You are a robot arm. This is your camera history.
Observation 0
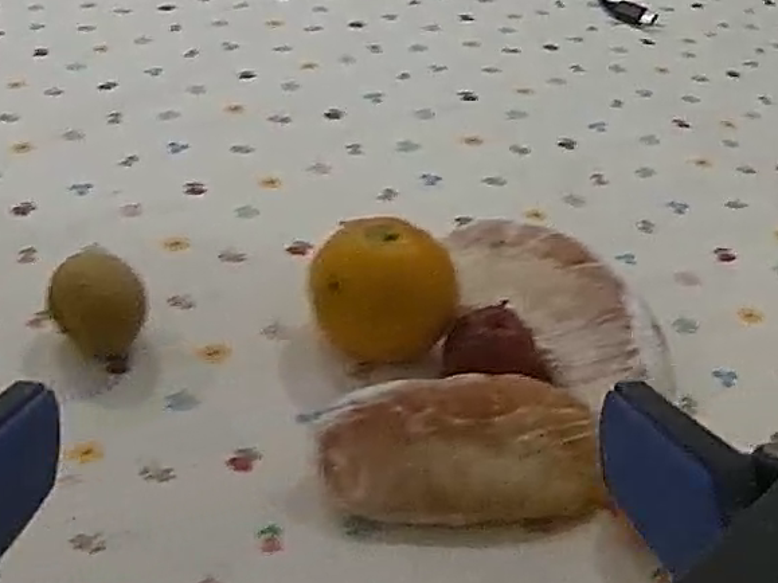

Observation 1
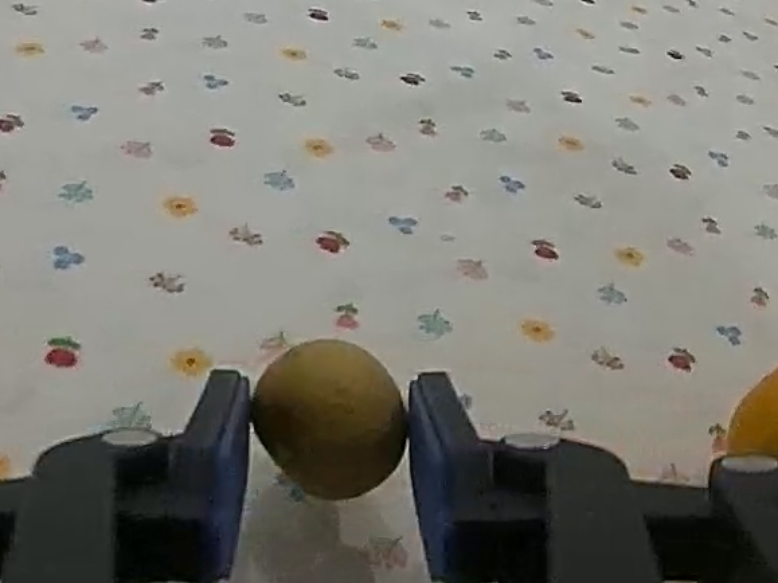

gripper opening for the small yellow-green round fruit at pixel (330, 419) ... 2.5 cm.
